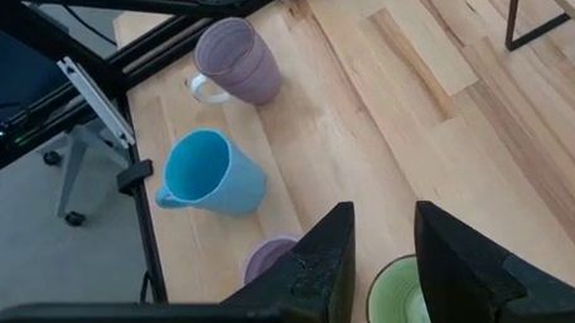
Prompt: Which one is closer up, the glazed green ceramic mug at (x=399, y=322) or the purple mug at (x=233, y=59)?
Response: the glazed green ceramic mug

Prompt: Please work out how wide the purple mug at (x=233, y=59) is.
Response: about 10.1 centimetres

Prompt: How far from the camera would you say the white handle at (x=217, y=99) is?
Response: about 56.2 centimetres

